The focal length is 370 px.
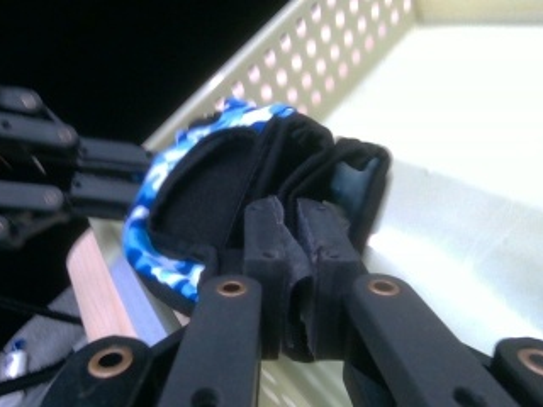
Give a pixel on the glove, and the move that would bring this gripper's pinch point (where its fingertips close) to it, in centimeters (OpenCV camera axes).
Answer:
(231, 185), offset (-1.5, -1.2, 0.6)

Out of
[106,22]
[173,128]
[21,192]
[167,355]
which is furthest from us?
[106,22]

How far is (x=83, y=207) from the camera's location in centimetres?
15.7

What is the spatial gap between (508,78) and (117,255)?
0.239 m

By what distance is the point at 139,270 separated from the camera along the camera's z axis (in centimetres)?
10.5

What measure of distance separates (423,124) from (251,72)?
113mm

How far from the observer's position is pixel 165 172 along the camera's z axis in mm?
140

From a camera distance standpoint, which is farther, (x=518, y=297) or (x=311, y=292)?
(x=518, y=297)

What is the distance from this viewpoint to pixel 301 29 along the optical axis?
246 millimetres

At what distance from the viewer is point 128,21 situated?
546 mm

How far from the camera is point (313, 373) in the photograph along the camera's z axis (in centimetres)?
17.4

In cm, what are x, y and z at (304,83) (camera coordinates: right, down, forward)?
(2.3, -8.5, 26.5)

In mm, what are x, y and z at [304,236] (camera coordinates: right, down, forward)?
(8, 8, 89)

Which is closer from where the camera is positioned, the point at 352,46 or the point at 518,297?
the point at 518,297

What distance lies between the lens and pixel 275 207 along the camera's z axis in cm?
9.8

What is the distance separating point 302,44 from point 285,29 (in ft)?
0.056

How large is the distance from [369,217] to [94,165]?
0.124 metres

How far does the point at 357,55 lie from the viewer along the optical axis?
0.280 metres
